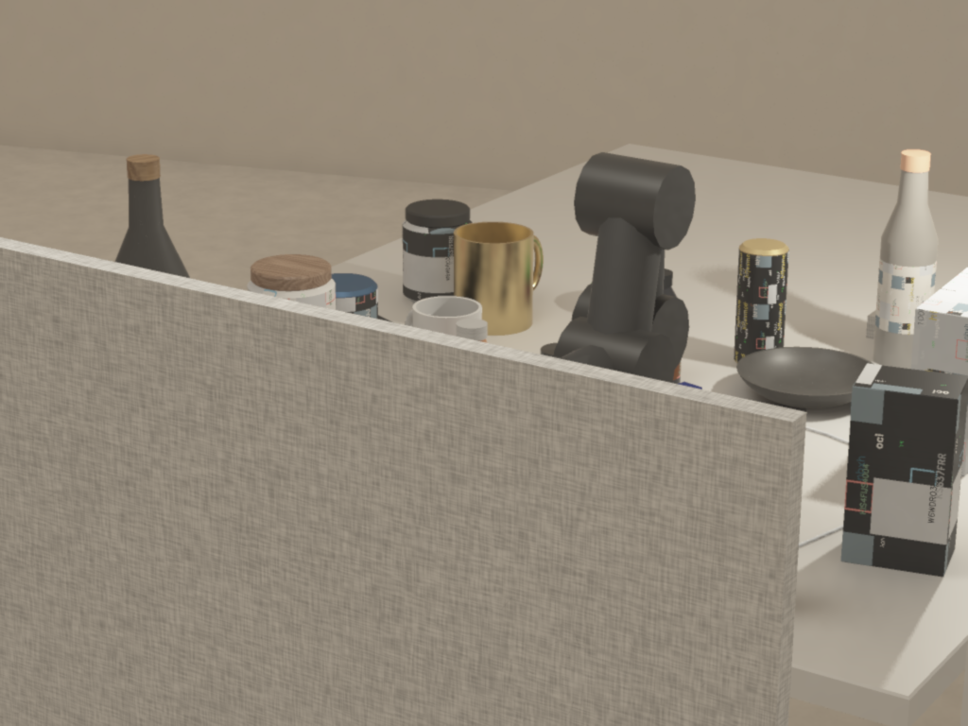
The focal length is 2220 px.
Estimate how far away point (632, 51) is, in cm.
543.8
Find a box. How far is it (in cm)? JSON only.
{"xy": [904, 469], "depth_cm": 186.9}
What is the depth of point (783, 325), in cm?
236.7
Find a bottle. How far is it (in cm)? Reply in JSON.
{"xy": [905, 264], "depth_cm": 234.1}
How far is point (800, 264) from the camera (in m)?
2.738
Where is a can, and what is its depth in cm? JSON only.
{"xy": [760, 296], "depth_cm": 234.2}
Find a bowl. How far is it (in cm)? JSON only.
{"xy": [803, 375], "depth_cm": 234.0}
